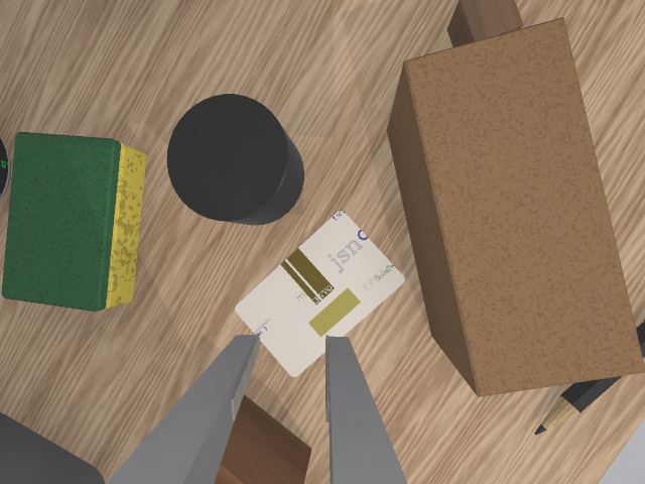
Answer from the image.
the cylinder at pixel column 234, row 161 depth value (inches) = 5.6
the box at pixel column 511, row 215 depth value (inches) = 4.0
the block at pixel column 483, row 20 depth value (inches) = 5.8
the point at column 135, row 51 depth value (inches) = 7.6
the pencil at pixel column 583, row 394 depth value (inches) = 6.1
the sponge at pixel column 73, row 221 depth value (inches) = 6.6
